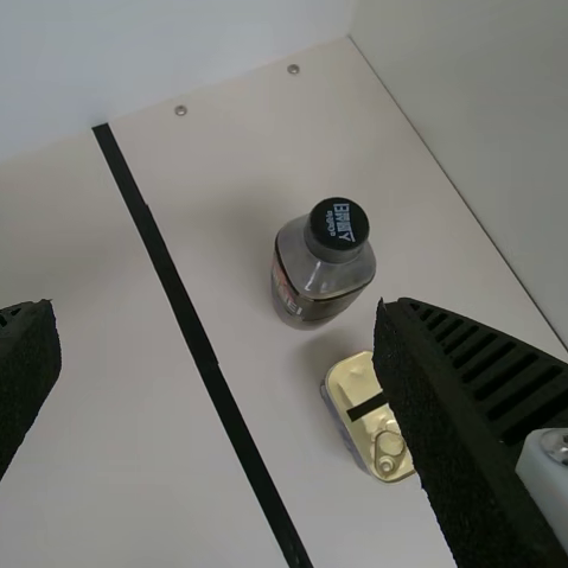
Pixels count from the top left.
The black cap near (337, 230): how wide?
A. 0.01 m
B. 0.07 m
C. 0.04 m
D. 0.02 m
C
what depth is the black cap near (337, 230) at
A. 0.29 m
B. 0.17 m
A
